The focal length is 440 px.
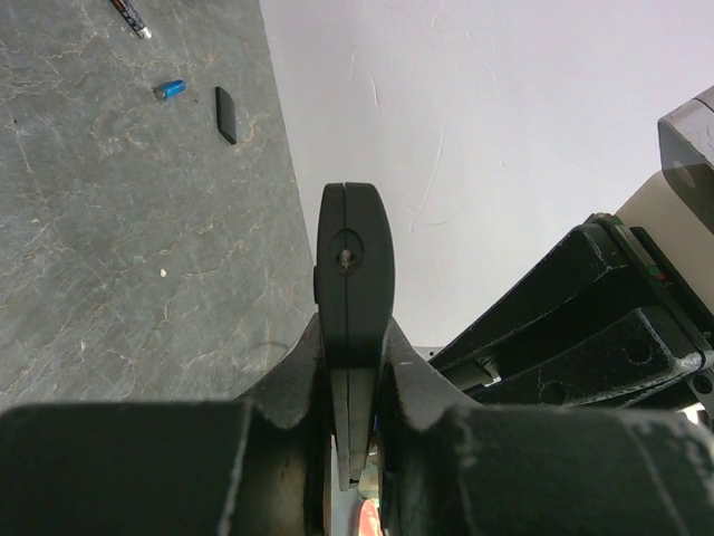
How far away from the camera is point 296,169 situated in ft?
2.63

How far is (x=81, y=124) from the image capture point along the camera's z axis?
27.8 cm

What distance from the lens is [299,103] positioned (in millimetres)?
784

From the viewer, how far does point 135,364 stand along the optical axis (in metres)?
0.29

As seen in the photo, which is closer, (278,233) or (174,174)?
(174,174)

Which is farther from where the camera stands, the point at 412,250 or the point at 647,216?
the point at 412,250

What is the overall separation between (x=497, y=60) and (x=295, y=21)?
35.9cm

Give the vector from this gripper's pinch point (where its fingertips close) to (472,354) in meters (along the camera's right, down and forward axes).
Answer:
(0.046, 0.015, 0.028)

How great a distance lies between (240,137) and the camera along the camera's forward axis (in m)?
0.55

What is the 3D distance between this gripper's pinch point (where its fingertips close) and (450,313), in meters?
0.72

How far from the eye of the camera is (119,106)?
320 mm

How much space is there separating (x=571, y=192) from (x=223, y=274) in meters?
0.63

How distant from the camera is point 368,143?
2.597ft

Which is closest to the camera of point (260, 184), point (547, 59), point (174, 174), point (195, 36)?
point (174, 174)

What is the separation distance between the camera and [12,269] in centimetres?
21.5

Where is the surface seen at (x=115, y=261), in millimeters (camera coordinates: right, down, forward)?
(-165, -5, 288)

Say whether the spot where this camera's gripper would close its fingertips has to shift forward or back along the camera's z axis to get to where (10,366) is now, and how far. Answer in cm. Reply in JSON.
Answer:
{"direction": "forward", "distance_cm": 5.6}

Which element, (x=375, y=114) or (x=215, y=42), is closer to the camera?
(x=215, y=42)

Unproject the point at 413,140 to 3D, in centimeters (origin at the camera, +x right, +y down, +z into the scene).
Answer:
(8.9, -23.2, 78.6)

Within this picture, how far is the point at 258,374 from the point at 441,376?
0.42 m

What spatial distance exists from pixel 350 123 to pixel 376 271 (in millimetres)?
758

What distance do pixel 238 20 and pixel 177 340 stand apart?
491 millimetres

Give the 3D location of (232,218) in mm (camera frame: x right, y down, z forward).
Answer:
(-145, -56, 483)

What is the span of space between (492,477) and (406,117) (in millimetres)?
804

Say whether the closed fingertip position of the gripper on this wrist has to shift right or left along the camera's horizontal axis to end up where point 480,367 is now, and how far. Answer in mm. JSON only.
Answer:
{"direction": "right", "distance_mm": 51}

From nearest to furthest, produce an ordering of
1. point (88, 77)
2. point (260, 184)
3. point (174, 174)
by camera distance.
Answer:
1. point (88, 77)
2. point (174, 174)
3. point (260, 184)

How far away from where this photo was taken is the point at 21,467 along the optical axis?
3.1 cm
